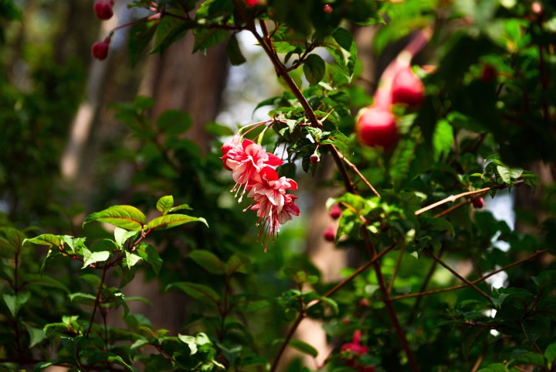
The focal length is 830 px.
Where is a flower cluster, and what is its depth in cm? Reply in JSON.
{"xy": [260, 184], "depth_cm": 57.9}
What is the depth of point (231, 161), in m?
0.576
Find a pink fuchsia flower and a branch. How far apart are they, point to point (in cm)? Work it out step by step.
Pink fuchsia flower: at (272, 202), depth ≈ 56.9 cm
Branch: at (292, 85), depth ≈ 56.5 cm
Offset in the image plane ≈ 8.0 cm
Depth offset = 56.9 − 56.5 = 0.4 cm
Distance = √(offset in the image plane² + depth offset²) = √(8.0² + 0.4²) = 8.0 cm
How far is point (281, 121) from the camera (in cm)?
59.3
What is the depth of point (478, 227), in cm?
80.3
